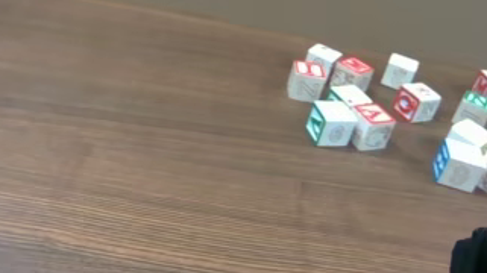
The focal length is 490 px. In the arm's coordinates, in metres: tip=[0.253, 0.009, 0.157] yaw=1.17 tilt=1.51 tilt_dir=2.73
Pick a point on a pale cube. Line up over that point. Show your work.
Pale cube: at (460, 167)
Spot straight below the gripper: below the picture
Gap right in the picture ≈ 0.226 m
Gap up in the picture ≈ 0.251 m
Picture right, in the arm's axes = (cos(yaw), sin(yaw)) = (cos(1.17), sin(1.17)) = (0.390, 0.921)
Picture up, in the arm's axes = (-sin(yaw), cos(yaw)) = (-0.921, 0.390)
Move = gap right * picture right + gap up * picture up = 0.226 * (0.390, 0.921) + 0.251 * (-0.921, 0.390) = (-0.143, 0.306) m
Target = tip + move = (0.253, 0.009) + (-0.143, 0.306) = (0.110, 0.315) m
Distance to move = sqrt((-0.143)^2 + 0.306^2) = 0.338 m
Already lined up (within 0.02 m)? 0.338 >= 0.02, so no
